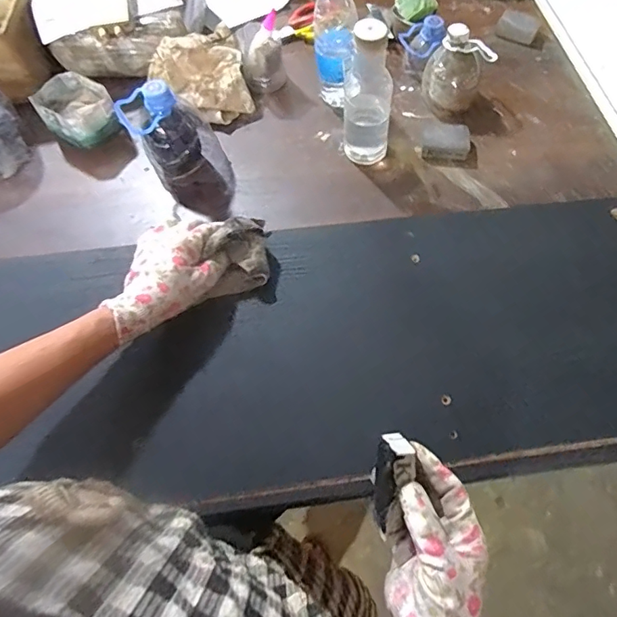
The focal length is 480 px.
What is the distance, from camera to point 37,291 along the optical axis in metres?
0.546

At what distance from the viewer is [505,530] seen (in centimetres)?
121.5

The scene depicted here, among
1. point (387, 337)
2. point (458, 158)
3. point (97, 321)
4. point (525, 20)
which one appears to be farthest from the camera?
point (525, 20)

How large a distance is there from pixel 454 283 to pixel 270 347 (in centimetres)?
21.4

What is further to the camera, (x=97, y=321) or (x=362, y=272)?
(x=362, y=272)

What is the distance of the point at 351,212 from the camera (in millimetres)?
641

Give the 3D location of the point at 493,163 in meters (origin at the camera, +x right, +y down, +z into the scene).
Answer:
(0.278, -0.219, 0.665)

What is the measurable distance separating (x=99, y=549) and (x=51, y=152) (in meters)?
0.636

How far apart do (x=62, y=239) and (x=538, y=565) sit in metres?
1.239

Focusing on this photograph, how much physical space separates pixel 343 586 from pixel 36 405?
39.6 cm

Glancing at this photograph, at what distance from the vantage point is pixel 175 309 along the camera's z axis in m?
0.494

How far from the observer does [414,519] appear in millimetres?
361

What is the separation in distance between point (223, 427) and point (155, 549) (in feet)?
0.672

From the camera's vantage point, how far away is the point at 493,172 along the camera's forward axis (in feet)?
2.168

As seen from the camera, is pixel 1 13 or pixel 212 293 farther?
pixel 1 13

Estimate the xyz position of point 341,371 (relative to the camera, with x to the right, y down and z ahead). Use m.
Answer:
(0.039, 0.060, 0.517)

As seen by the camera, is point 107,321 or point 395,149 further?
point 395,149

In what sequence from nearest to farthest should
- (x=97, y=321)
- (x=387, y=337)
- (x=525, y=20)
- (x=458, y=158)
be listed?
1. (x=97, y=321)
2. (x=387, y=337)
3. (x=458, y=158)
4. (x=525, y=20)

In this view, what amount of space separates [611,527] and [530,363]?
39.55 inches

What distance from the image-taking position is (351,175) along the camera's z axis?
0.673 m

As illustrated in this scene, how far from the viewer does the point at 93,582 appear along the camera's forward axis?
258mm

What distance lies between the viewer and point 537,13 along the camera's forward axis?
72.8 centimetres

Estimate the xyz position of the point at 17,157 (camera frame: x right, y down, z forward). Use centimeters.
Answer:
(-41.0, -22.3, 71.2)
